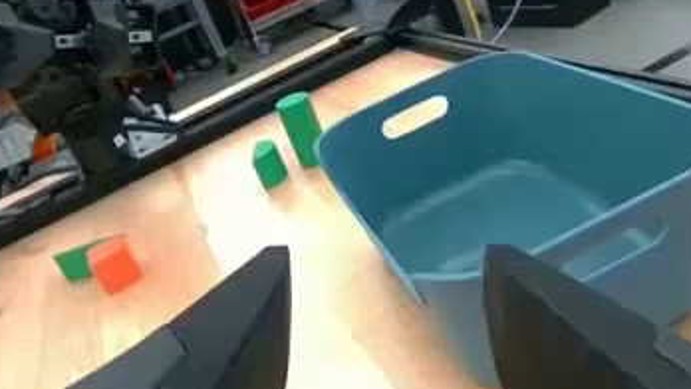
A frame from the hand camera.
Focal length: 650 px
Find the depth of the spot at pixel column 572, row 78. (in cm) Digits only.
35.9
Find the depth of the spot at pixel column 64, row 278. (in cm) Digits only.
55.3
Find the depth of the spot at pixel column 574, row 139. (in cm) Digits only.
37.6
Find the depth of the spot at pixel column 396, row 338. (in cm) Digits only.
34.7
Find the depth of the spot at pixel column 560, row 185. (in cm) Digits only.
39.9
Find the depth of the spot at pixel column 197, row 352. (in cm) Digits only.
6.8
